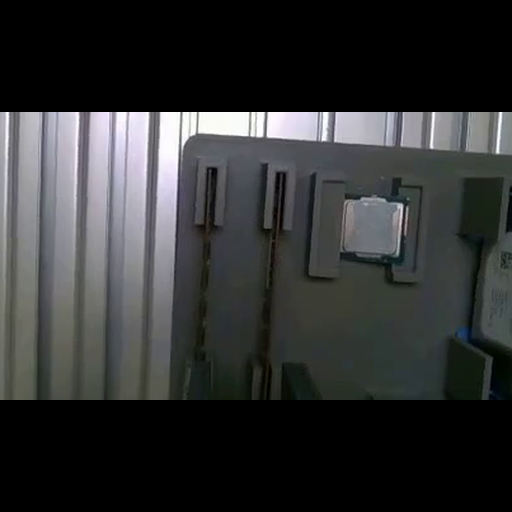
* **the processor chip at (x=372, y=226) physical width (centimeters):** 3.2
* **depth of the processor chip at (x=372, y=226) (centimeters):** 27.5
